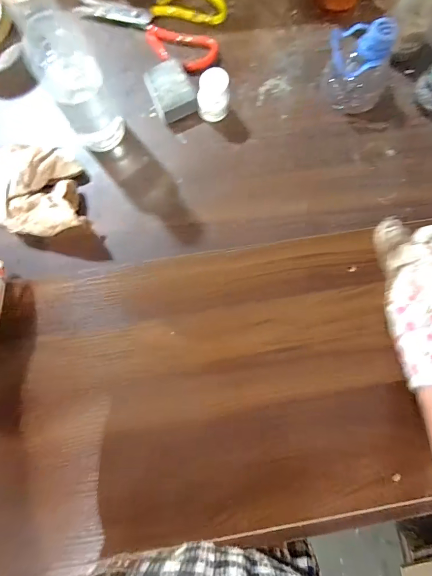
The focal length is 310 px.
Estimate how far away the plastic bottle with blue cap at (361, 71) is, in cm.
40.9
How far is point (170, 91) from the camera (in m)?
0.411
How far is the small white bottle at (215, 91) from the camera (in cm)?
41.4
